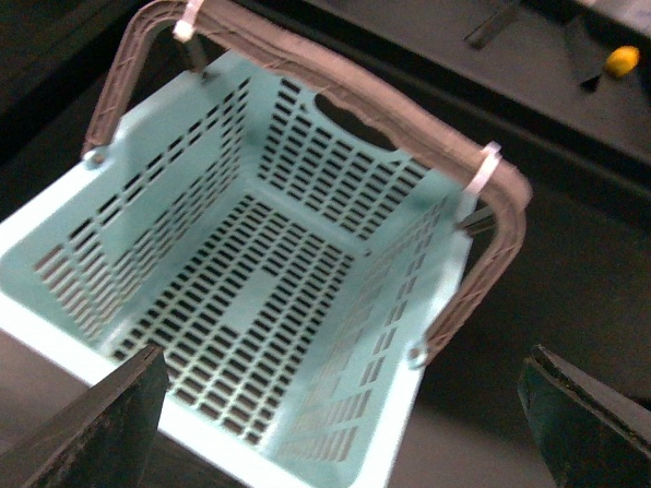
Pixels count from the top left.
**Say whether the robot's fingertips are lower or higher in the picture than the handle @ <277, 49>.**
lower

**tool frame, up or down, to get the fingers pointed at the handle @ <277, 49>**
up

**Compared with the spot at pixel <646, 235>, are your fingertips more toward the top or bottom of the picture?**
bottom

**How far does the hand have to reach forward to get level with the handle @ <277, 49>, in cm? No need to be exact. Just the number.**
22

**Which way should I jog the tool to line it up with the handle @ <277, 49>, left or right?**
left

